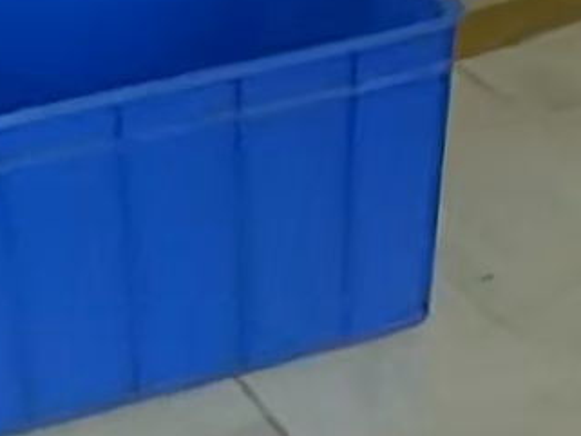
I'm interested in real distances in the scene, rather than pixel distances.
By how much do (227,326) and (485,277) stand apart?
434 mm

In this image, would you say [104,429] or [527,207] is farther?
[527,207]

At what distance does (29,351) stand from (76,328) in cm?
5.4

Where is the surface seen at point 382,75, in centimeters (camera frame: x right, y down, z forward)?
(9.1, -14.2, 144.0)

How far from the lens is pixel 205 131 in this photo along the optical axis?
1.414 meters

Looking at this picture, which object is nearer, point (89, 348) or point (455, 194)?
point (89, 348)

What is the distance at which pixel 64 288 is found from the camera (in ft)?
4.719

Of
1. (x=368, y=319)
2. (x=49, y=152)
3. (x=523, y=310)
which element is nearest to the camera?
(x=49, y=152)

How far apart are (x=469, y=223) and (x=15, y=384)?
2.150 ft

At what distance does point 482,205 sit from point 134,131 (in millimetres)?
644

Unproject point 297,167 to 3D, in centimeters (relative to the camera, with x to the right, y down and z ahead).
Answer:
(0.7, -5.1, 144.6)

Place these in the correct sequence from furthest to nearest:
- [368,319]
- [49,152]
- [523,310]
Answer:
[523,310], [368,319], [49,152]

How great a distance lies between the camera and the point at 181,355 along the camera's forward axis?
1.522m

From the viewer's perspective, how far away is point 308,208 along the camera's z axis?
146.4 cm

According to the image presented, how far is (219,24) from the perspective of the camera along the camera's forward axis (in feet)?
5.596

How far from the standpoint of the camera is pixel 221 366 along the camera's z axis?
1547 mm

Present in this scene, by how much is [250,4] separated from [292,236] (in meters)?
0.339

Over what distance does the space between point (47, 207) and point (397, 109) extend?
14.14 inches

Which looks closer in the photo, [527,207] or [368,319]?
[368,319]

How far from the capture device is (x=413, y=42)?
4.738 feet

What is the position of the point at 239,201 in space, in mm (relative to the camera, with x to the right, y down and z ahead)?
(-51, -16, 1454)

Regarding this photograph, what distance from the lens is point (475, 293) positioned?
1.816 metres

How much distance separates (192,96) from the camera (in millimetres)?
1405
